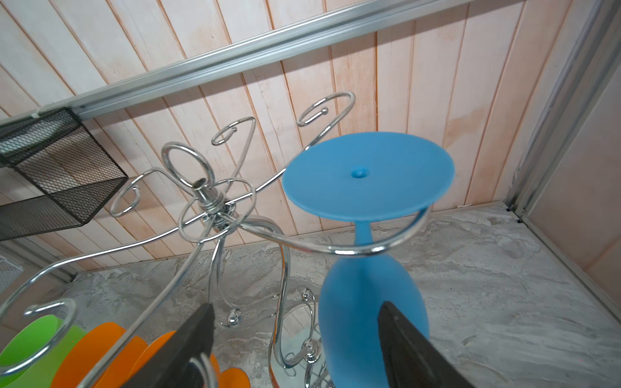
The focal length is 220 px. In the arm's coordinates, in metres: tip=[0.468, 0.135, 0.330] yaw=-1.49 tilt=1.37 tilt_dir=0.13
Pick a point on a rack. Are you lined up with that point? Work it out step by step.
Rack: pixel (221, 220)
Going straight down, the gripper lands: below the picture
Error right in the picture ≈ -0.049 m
Error up in the picture ≈ 0.061 m
Picture right, in the arm's axes = (cos(yaw), sin(yaw)) = (cos(-1.49), sin(-1.49)) = (0.081, -0.997)
Picture up, in the arm's axes = (-sin(yaw), cos(yaw)) = (0.997, 0.081)
Move = error right * picture right + error up * picture up = -0.049 * (0.081, -0.997) + 0.061 * (0.997, 0.081) = (0.057, 0.054) m
Target = tip + move = (0.468, 0.135) + (0.057, 0.054) = (0.525, 0.189) m
Distance to move = sqrt(0.057^2 + 0.054^2) = 0.079 m
Lined up (within 0.02 m)? 0.079 >= 0.02, so no
